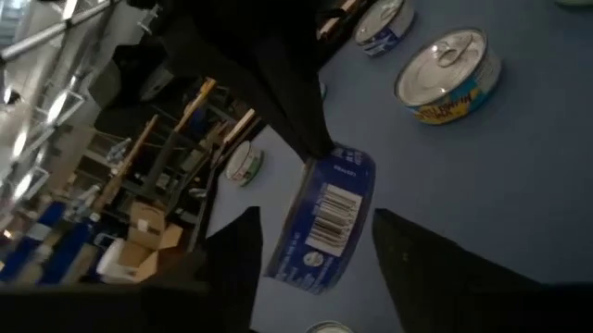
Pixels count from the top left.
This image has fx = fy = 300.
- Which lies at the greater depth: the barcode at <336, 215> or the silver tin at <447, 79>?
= silver tin
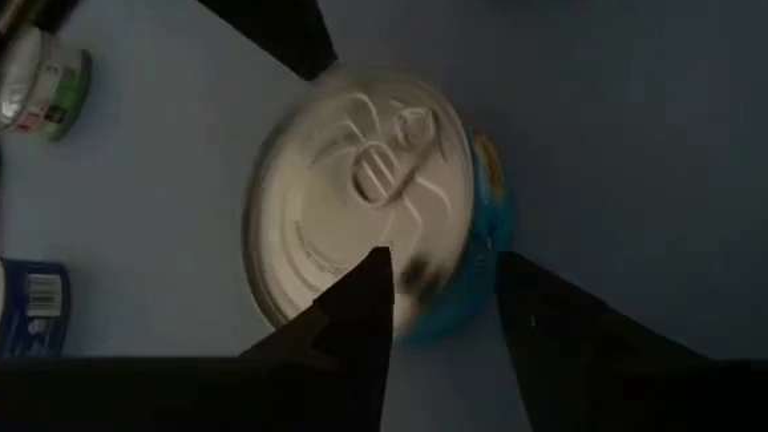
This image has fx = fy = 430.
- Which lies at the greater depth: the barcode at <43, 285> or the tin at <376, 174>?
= barcode
